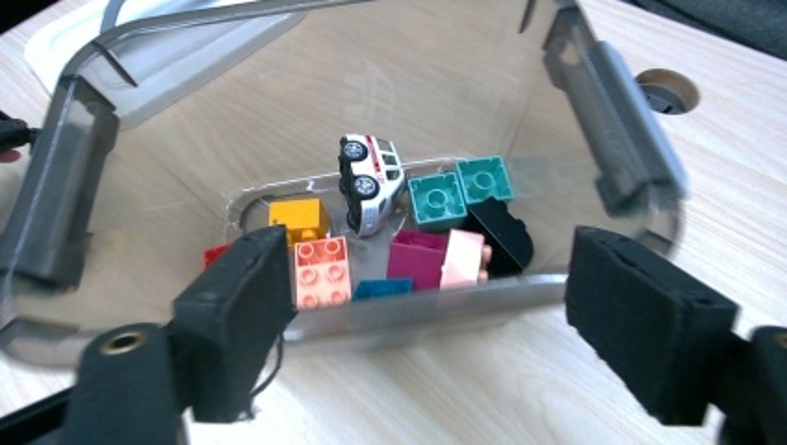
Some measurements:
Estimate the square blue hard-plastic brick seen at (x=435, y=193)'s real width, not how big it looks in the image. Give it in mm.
32 millimeters.
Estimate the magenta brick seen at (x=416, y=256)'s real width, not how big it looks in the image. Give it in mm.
30 millimeters.
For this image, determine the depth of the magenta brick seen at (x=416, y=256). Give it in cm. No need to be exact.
23 centimeters.
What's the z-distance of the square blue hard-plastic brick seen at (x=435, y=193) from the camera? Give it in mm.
263 millimeters.
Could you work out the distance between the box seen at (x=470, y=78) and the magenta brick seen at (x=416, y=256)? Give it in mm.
112 millimeters.
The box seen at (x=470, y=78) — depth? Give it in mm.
242 millimeters.
